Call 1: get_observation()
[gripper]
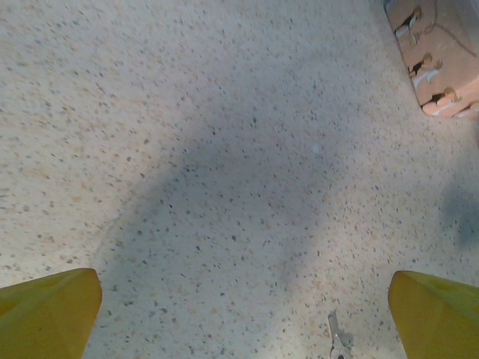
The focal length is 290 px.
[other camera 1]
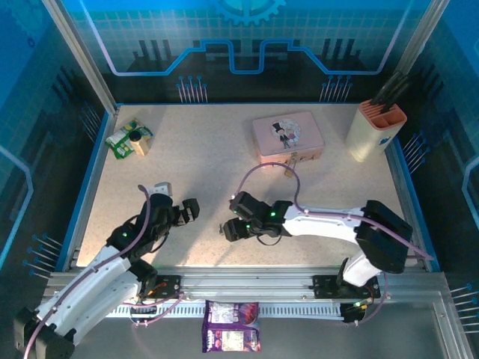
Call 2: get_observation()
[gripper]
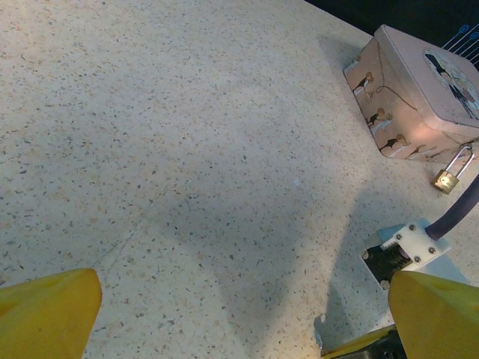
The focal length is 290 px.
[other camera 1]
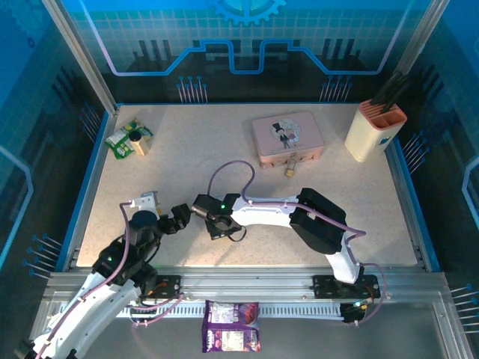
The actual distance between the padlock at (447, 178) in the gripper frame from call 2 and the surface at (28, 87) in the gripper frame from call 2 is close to 51.3 cm.
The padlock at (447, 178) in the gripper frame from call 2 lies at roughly 41.7 cm from the camera.
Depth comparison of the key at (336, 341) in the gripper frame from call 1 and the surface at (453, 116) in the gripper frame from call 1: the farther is the surface at (453, 116) in the gripper frame from call 1.
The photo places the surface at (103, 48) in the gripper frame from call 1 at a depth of 23.0 cm.
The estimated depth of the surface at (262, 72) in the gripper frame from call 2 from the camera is 38.5 cm.
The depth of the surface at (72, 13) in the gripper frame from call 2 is 29.5 cm.
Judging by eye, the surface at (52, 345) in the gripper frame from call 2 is 7.2 cm from the camera.
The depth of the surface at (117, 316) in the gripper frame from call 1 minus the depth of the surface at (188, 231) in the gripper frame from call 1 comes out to -3.1 cm.
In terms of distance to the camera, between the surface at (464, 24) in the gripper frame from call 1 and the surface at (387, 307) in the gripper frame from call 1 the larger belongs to the surface at (464, 24) in the gripper frame from call 1.
